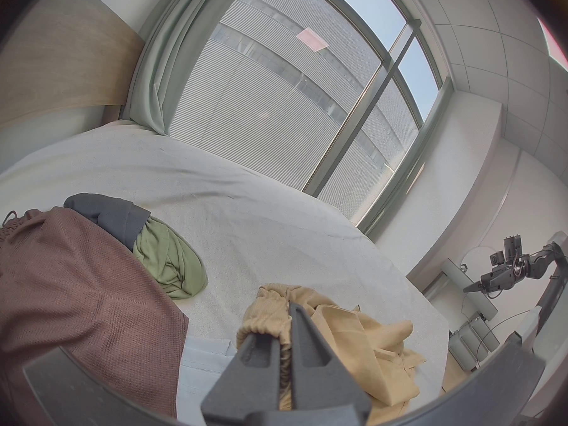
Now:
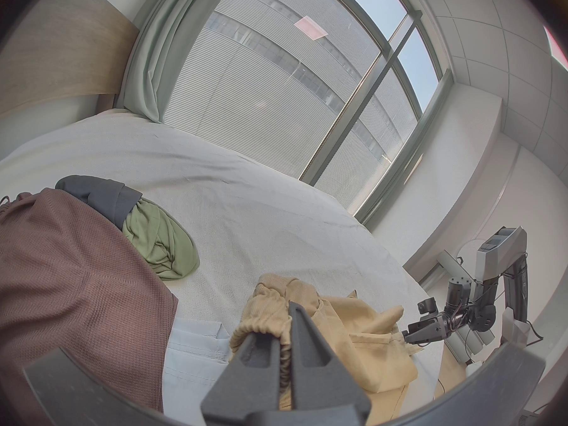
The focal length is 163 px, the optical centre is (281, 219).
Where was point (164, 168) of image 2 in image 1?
[170, 184]
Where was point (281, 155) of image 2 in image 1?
[284, 167]
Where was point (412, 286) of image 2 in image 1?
[416, 297]
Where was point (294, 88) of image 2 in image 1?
[297, 101]
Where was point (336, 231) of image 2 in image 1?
[339, 244]
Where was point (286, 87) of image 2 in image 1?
[289, 100]
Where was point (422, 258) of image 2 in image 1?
[425, 267]
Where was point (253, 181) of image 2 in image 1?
[258, 195]
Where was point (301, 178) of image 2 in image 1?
[305, 190]
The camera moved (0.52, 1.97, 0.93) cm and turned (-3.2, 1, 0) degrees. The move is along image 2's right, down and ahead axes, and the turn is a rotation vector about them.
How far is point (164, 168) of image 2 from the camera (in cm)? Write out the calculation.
Same point in image 1: (170, 184)
Lens distortion: too large to triangulate
Depth by eye ≈ 38.2 cm
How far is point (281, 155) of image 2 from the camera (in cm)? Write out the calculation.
Same point in image 1: (284, 167)
Lens distortion: small
Corrected for the turn = (284, 167) rotated by (3.2, -1, 0) degrees = (281, 157)
Disparity in y = 157 - 155 = 2 px, too small to triangulate
Depth by eye ≈ 136.2 cm
